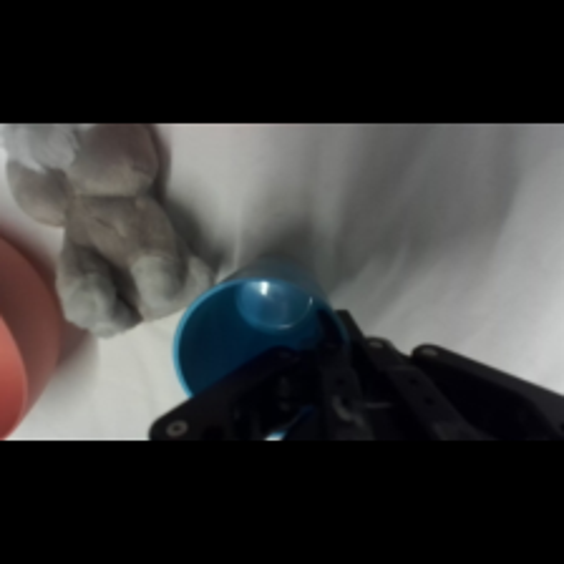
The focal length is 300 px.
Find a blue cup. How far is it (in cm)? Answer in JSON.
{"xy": [268, 303], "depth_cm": 19.6}
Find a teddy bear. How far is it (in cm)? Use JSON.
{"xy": [122, 263], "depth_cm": 14.9}
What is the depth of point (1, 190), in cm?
20.1
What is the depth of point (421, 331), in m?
0.207
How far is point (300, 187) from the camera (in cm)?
18.2
